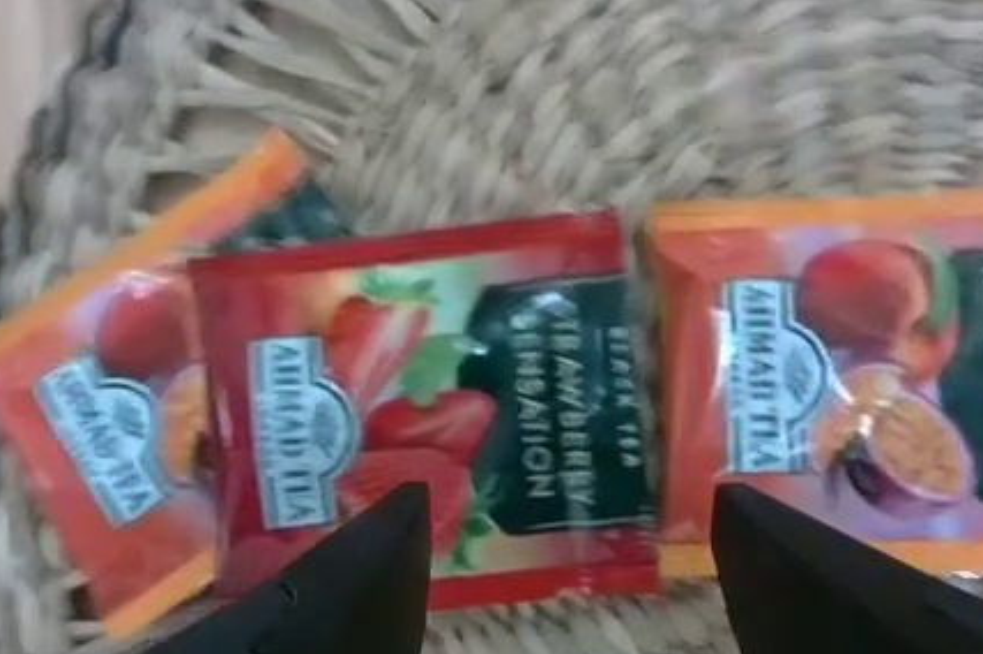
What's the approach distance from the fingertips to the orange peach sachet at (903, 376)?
0.8 inches
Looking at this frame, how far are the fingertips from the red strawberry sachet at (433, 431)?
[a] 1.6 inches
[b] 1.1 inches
[b]
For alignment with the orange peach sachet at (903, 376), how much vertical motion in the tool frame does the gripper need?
0.5 inches up
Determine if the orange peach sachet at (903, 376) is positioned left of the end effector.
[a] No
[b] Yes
[a]
